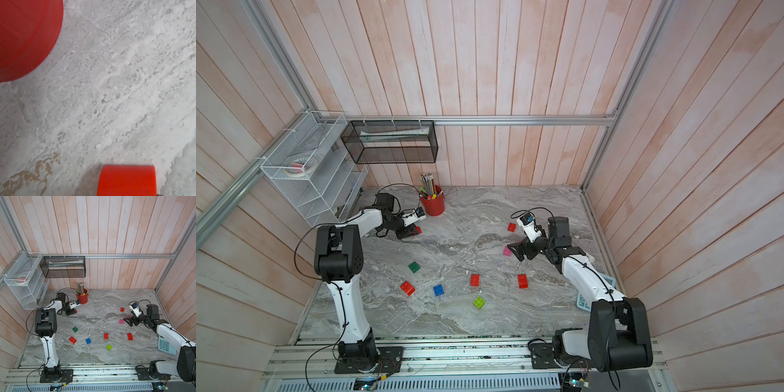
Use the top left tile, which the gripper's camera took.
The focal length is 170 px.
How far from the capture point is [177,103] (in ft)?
0.33

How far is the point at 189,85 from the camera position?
10.1 centimetres

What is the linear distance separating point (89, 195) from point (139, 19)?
113 mm

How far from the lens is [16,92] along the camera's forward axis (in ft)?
0.44

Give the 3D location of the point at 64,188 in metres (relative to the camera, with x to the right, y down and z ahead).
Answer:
(-0.021, 0.055, 0.114)

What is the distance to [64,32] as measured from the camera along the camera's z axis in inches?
5.14

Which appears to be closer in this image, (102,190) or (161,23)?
(102,190)

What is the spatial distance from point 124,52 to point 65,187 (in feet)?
0.30

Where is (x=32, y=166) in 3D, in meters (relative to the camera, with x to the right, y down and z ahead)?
(-0.042, 0.043, 0.122)

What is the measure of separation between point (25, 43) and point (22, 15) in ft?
0.05

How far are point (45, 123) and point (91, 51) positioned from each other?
55mm

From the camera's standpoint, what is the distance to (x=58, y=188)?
11.5 cm

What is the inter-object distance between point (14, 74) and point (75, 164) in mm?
70

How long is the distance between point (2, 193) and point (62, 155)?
0.159 feet

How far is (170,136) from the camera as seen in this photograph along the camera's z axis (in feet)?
0.33

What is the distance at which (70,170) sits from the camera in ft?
0.38

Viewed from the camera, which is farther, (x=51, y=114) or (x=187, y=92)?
(x=51, y=114)

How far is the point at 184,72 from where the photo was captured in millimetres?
103

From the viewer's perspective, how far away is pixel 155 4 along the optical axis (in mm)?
116

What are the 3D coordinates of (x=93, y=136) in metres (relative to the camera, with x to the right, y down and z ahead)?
(-0.002, 0.024, 0.114)

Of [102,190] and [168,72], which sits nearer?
[102,190]
